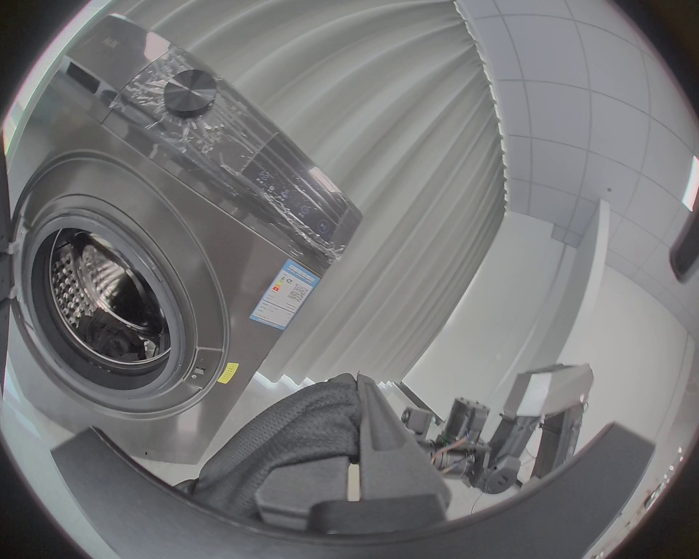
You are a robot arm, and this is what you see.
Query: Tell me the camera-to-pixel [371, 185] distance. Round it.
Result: 0.76 meters
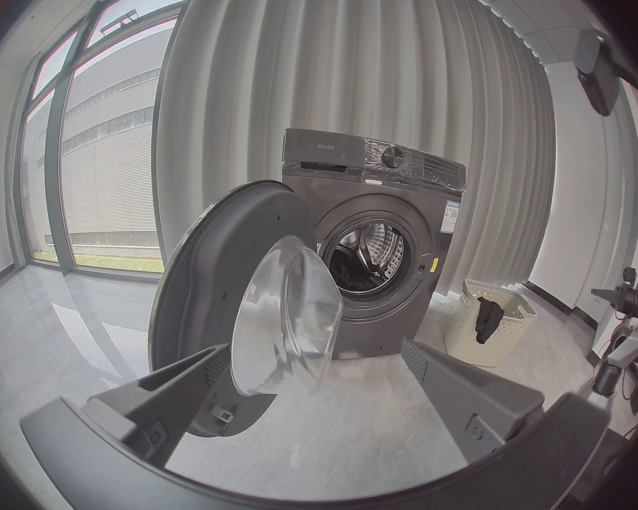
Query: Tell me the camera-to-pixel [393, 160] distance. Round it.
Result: 0.44 meters
